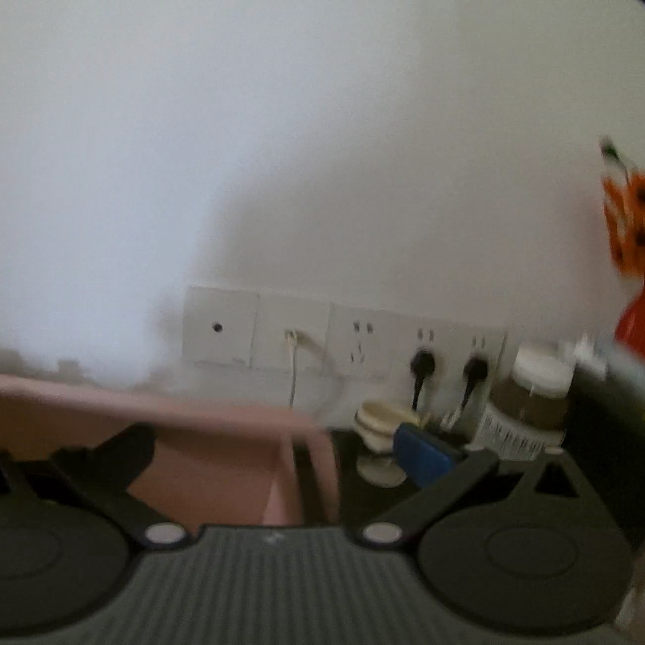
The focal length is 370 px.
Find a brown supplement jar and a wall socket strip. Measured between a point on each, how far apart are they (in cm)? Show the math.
Brown supplement jar: pixel (524, 415), depth ≈ 27.3 cm
Wall socket strip: pixel (229, 328), depth ≈ 42.5 cm
Offset across the image ≈ 29.1 cm
Depth offset = 42.5 − 27.3 = 15.2 cm
Total distance = √(offset across the image² + depth offset²) = √(29.1² + 15.2²) = 32.8 cm
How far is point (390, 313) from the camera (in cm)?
42.4
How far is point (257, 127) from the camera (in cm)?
36.7
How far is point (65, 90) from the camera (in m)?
0.337
